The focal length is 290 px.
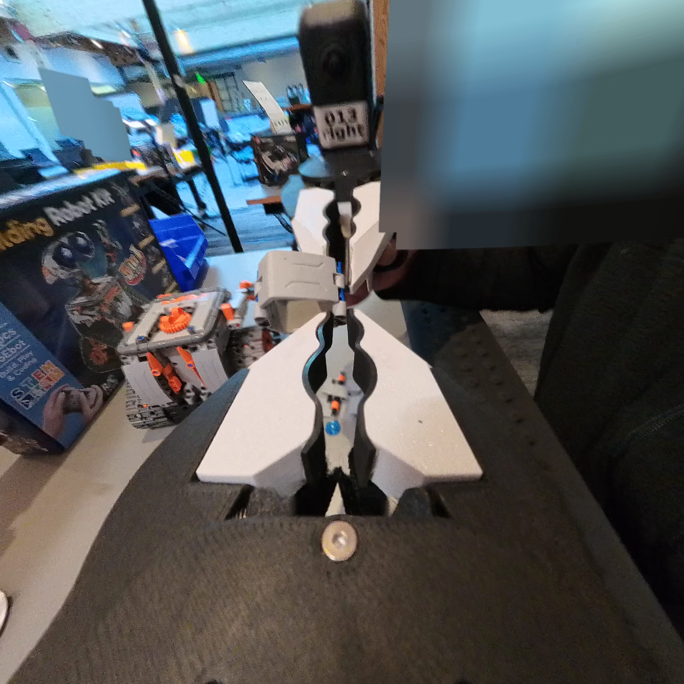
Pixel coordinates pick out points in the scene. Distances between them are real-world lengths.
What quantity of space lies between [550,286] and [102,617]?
0.421m

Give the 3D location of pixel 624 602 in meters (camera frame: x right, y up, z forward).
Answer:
(0.163, -0.150, 0.166)

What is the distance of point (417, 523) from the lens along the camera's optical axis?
0.169 ft

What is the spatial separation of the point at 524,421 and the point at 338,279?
0.226m

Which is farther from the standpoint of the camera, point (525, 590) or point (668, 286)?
point (668, 286)

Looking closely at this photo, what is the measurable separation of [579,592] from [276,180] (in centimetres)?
203.1

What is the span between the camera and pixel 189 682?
36 millimetres

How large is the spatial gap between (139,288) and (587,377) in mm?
558

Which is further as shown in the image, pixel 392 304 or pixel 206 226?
pixel 206 226

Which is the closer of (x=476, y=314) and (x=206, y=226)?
(x=476, y=314)

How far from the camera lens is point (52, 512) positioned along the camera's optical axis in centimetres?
26.9

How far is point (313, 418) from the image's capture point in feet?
0.252

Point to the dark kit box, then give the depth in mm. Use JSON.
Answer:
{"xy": [55, 296], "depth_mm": 314}

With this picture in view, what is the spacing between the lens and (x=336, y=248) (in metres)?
0.211

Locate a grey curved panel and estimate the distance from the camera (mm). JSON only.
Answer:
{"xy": [296, 281], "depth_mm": 133}

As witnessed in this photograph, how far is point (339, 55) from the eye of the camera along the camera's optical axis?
0.180 m

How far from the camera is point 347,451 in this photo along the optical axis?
10.99 inches

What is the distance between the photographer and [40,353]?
11.70 inches

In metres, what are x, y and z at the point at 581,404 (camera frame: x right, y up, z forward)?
(0.200, -0.052, 0.240)
